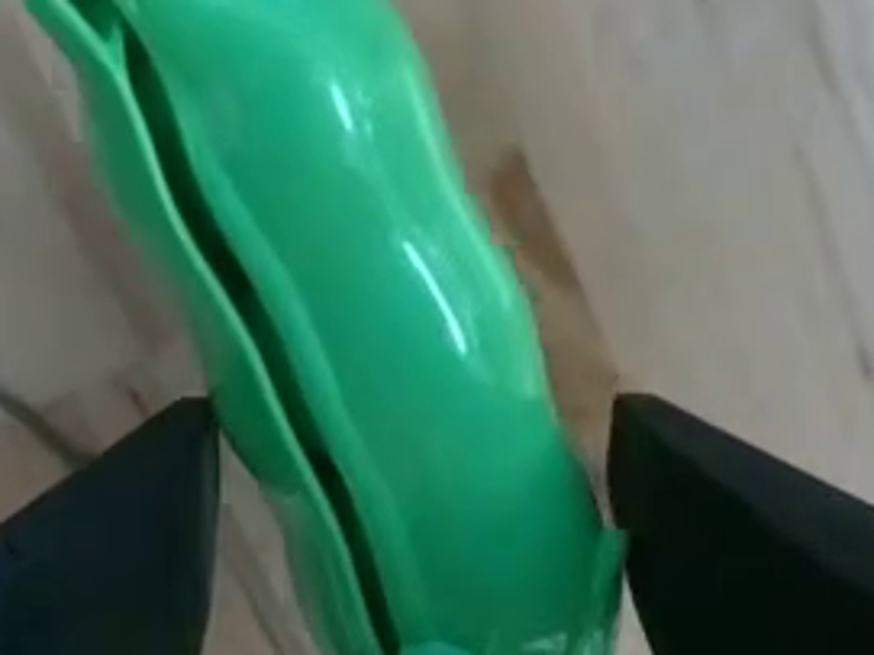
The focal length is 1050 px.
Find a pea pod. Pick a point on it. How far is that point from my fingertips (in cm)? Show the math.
Where the fingertips would meet: at (428, 438), depth ~ 10.9 cm
Pea pod: at (343, 327), depth ~ 9.0 cm
Ahead = object depth - fingertip depth = 9.0 - 10.9 = -1.9 cm
Right of the fingertips ~ -0.9 cm
Down from the fingertips ~ -1.3 cm
Straight-line distance = sqrt(ahead**2 + right**2 + down**2) = sqrt((-1.9)**2 + (-0.9)**2 + (-1.3)**2) = 2.5 cm
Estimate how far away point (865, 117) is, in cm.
10.8
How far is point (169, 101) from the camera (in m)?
0.087
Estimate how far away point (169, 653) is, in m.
0.084
